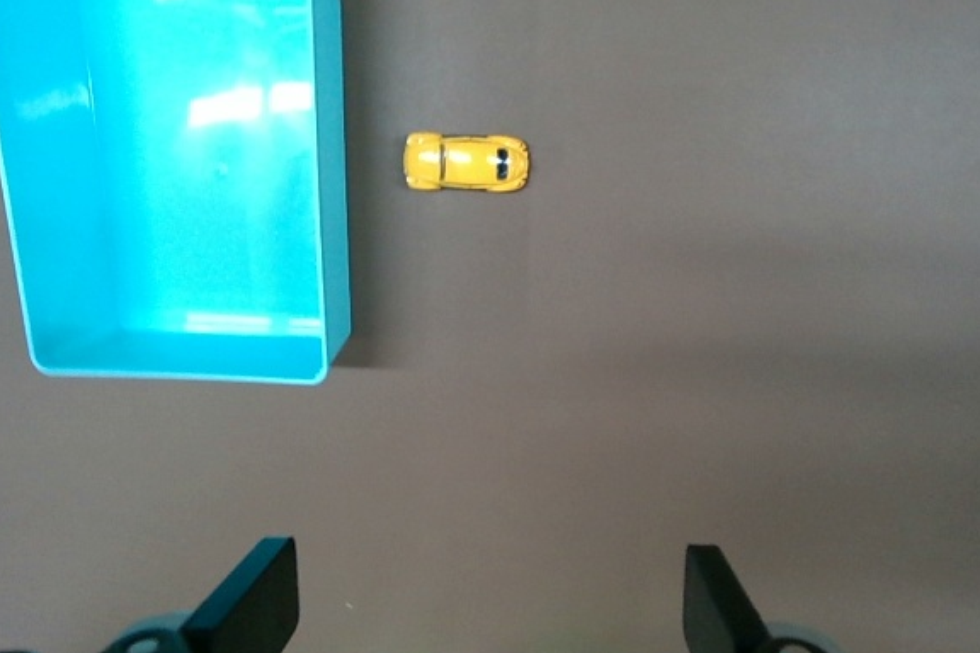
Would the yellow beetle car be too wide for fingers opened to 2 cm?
yes
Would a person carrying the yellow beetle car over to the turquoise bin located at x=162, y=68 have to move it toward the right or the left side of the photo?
left
